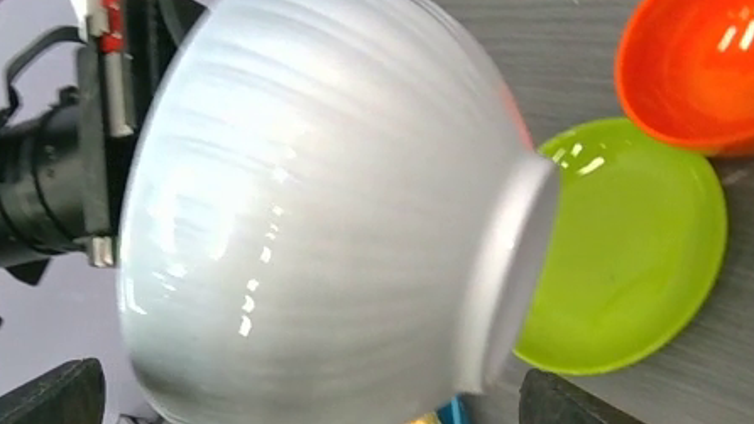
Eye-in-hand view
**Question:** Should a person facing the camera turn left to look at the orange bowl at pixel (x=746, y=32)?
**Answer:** yes

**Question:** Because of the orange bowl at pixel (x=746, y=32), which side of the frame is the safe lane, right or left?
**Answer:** left

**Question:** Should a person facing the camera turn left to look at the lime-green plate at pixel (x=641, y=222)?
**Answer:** yes

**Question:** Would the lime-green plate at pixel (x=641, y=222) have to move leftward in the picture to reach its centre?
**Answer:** yes

